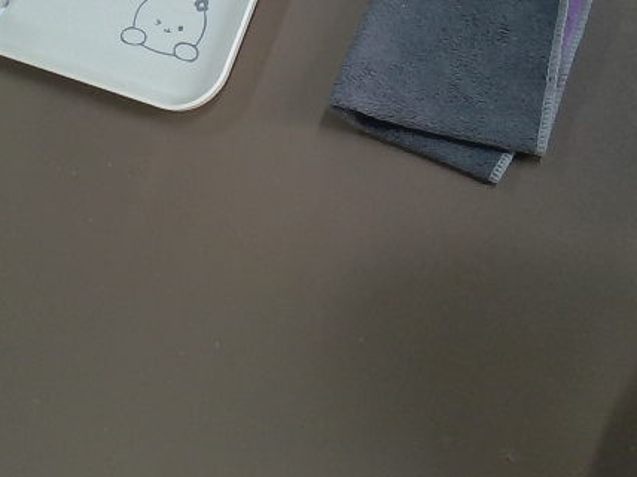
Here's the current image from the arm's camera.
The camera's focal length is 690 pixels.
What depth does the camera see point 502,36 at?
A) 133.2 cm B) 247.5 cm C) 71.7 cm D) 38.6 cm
D) 38.6 cm
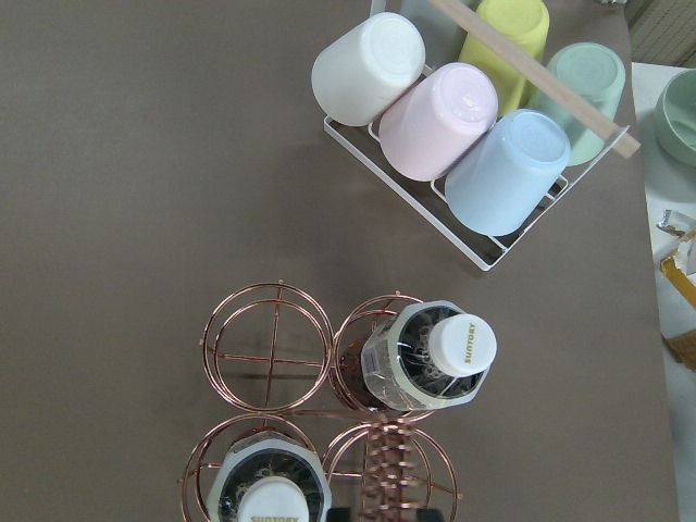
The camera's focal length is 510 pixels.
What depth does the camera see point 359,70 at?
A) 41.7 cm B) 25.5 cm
A) 41.7 cm
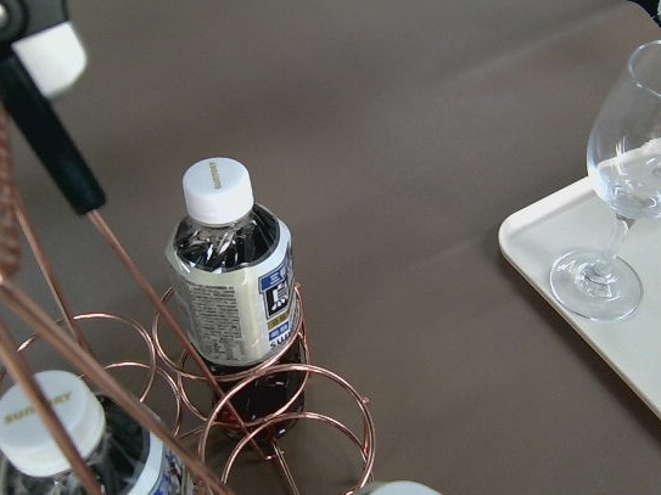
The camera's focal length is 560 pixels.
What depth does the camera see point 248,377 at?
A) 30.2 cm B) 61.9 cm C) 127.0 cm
A) 30.2 cm
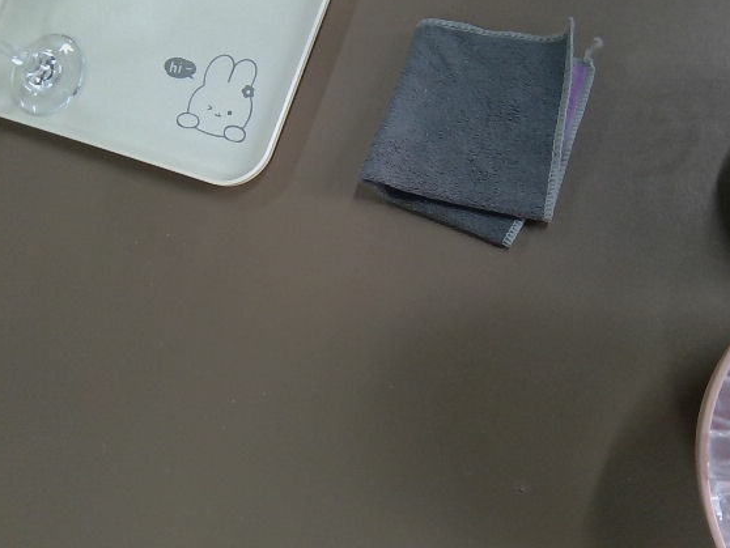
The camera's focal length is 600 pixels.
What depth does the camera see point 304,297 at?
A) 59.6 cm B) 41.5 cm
B) 41.5 cm
